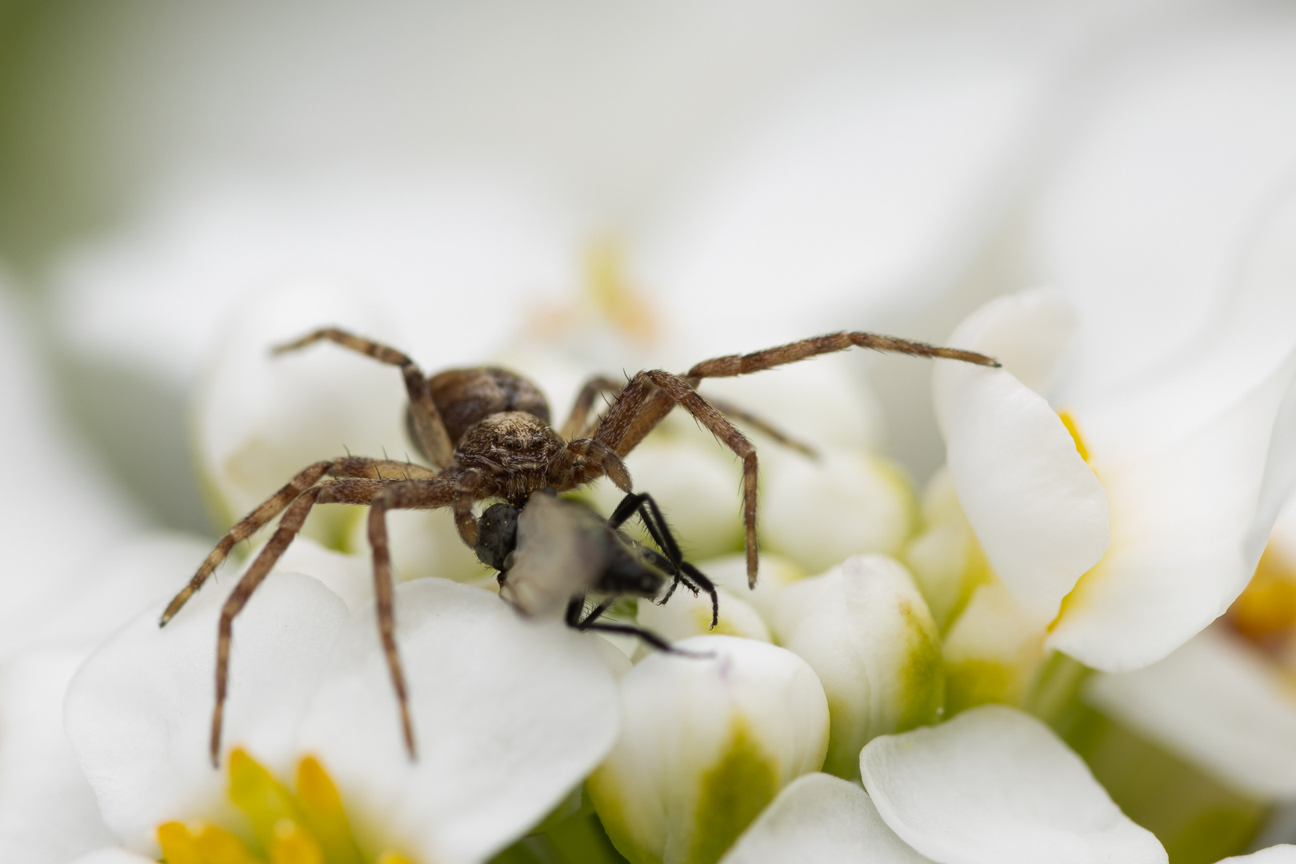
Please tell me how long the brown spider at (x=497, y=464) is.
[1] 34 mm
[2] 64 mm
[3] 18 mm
3
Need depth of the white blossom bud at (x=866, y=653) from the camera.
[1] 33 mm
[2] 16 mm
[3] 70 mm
1
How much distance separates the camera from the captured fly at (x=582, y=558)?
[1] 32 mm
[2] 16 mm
1
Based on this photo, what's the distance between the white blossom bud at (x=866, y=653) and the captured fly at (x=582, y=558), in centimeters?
0.6 cm.
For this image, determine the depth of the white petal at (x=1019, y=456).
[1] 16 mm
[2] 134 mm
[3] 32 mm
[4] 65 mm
3
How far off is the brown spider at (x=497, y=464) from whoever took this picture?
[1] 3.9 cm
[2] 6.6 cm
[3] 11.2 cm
1
